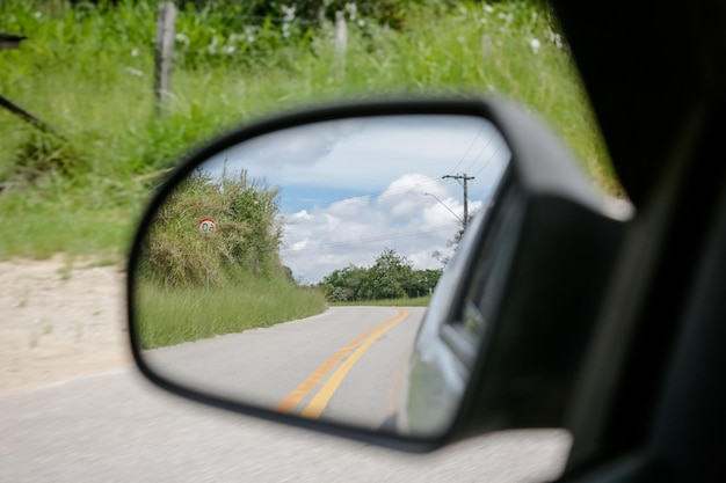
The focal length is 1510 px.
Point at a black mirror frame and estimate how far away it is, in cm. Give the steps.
Position in the image: (527, 167)
Opposite edges: (144, 375), (544, 129)
Apparent span = sqrt((544 - 144)^2 + (375 - 129)^2) = 470 px
Actual span: about 21.1 cm
Distance from the camera = focal length * actual span / apparent span = 1510 * 21.1 / 470 = 67.8 cm
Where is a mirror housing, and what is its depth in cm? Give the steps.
Position in the image: (462, 315)
Opposite edges: (131, 326), (608, 273)
Apparent span = sqrt((608 - 131)^2 + (326 - 273)^2) = 480 px
Actual span: about 20.8 cm
Distance from the camera = focal length * actual span / apparent span = 1510 * 20.8 / 480 = 65.4 cm
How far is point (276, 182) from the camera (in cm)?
84.5
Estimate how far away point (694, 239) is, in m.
0.65
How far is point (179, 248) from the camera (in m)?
0.91
